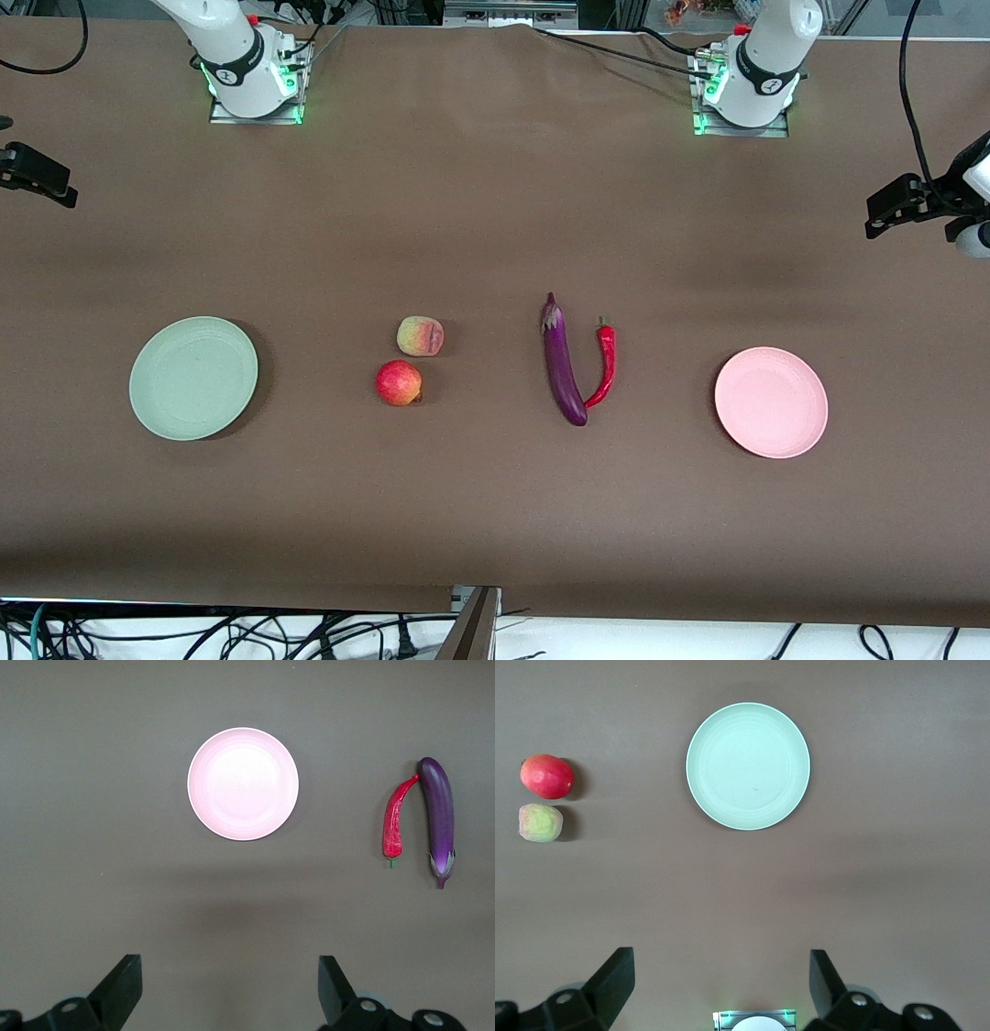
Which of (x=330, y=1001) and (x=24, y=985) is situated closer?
(x=330, y=1001)

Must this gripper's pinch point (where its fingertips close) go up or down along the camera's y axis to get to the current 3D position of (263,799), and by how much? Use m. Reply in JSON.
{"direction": "up", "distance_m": 0.153}

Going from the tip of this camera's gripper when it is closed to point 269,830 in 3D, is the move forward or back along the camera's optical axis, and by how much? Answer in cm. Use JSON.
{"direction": "forward", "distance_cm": 39.0}

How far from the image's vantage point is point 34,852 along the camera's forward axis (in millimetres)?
565

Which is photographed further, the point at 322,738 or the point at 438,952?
the point at 438,952

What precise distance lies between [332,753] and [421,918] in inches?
14.79

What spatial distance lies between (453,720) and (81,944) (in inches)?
32.50

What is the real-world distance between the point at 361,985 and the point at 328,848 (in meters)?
0.297

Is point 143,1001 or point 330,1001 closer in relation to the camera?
point 330,1001

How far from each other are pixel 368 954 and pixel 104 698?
2.285 ft

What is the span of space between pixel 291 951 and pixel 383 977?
203 millimetres

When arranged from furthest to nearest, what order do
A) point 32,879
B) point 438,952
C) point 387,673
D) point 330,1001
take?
point 438,952
point 32,879
point 387,673
point 330,1001

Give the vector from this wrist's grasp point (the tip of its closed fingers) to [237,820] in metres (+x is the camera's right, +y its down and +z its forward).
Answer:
(-0.012, -0.115, 0.393)

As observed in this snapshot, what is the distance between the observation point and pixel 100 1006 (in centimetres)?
11.2

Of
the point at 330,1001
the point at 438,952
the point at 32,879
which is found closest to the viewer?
the point at 330,1001

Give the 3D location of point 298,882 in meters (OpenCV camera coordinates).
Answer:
(0.094, 0.066, 0.583)

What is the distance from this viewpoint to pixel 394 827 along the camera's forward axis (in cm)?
56.0

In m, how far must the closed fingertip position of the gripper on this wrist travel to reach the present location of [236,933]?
0.442

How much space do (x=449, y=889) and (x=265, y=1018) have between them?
1.497ft

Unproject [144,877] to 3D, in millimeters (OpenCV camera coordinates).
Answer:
(-203, 55, 575)

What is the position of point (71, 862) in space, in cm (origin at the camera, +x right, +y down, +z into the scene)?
(-34.3, 2.5, 56.9)

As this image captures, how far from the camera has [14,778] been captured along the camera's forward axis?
1.790ft

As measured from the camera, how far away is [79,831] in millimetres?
562

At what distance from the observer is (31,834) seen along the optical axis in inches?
22.05

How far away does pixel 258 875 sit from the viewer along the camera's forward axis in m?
0.580

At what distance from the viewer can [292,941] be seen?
596 millimetres

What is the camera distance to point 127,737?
538mm
